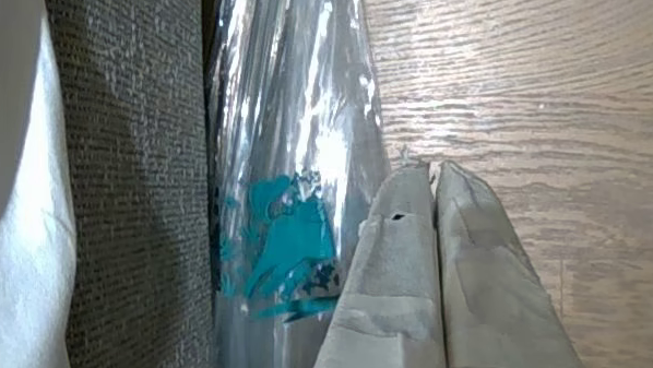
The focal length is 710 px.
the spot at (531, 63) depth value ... 55.9 cm
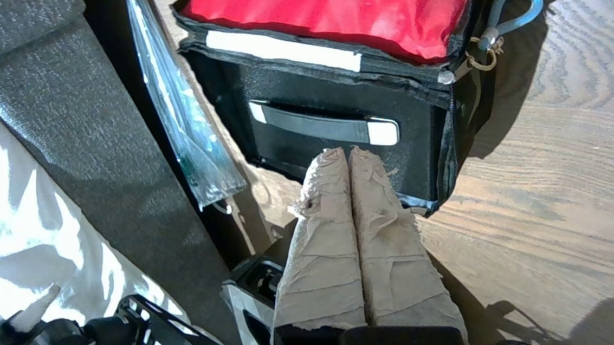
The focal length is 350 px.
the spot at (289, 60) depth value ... 29.2 cm
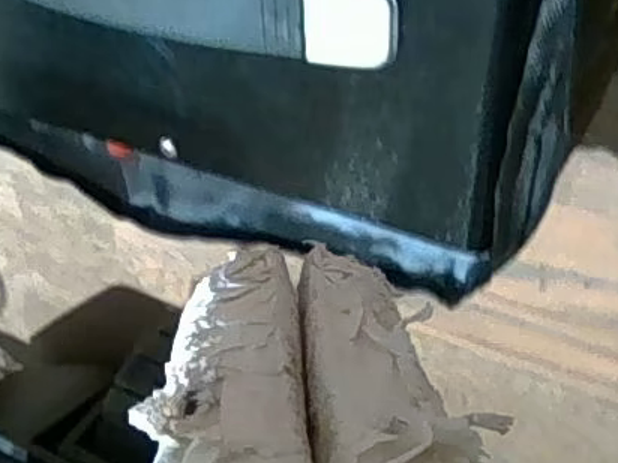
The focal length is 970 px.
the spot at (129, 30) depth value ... 33.8 cm
